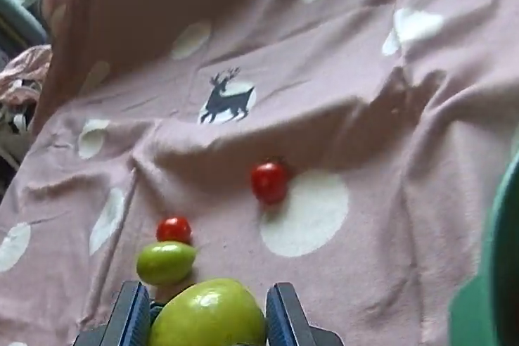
Teleop here, how wide is the green fruit located at column 166, row 261 so I can set the jaws?
a: 8.5 centimeters
b: 4.3 centimeters
=> b
Depth to the cherry tomato located at column 271, row 175, please.
a: 174.3 centimeters
b: 31.2 centimeters
c: 55.4 centimeters
d: 98.3 centimeters
=> b
